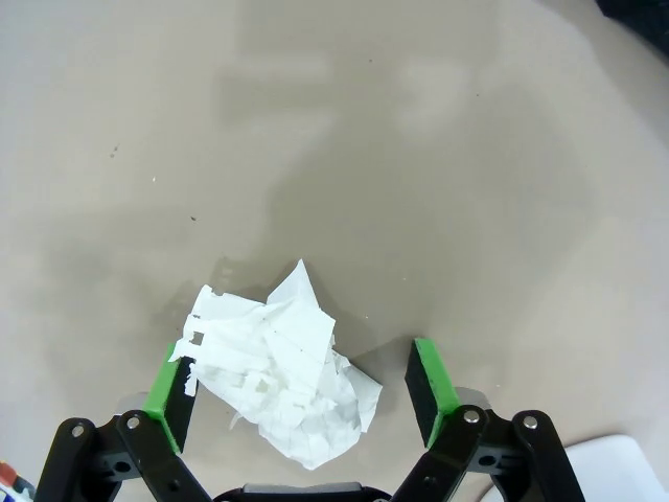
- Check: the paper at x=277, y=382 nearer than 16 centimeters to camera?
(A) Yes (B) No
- (A)
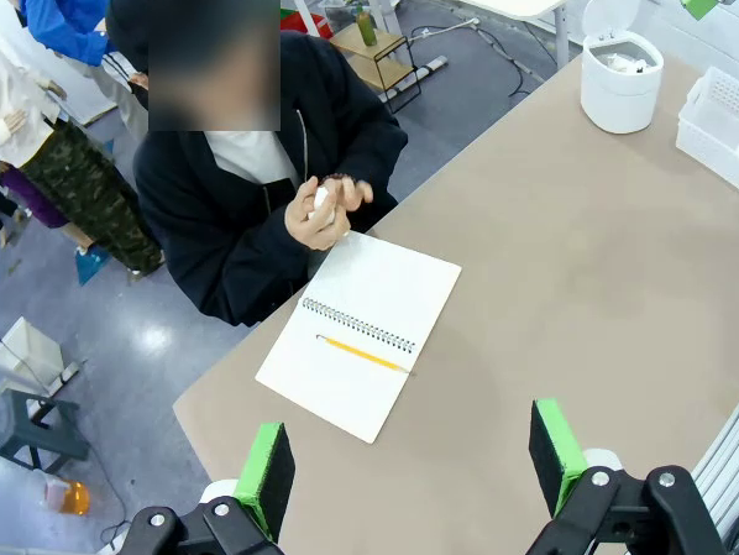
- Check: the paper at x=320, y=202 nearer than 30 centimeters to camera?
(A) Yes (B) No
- (B)
